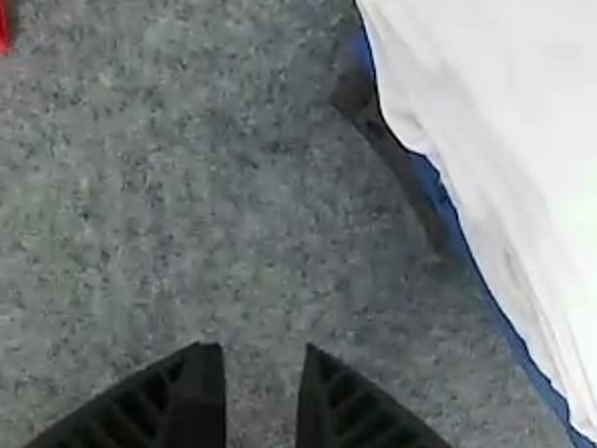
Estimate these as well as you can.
the spot at <272, 153> camera depth	26cm.
the spot at <224, 87> range from camera	25cm.
depth reading for the spot at <57, 366>	26cm.
distance camera to the spot at <266, 290>	26cm.
depth to the spot at <306, 31>	25cm.
